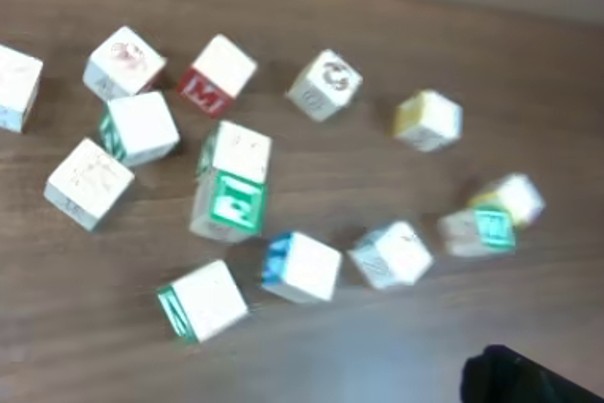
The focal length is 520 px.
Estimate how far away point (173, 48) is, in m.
0.33
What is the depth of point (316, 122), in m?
0.36
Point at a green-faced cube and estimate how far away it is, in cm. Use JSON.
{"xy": [233, 207], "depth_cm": 28.0}
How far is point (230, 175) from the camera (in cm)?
28.5
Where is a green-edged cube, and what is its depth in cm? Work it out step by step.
Position in the image: (202, 299)
Endpoints: (168, 321), (237, 286)
Apparent span = sqrt((237 - 168)^2 + (321 - 286)^2) = 77 px
Actual span ≈ 4.0 cm
Depth = focal length * actual span / apparent span = 520 * 4.0 / 77 = 27.0 cm
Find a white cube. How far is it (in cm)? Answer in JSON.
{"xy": [240, 149], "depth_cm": 29.3}
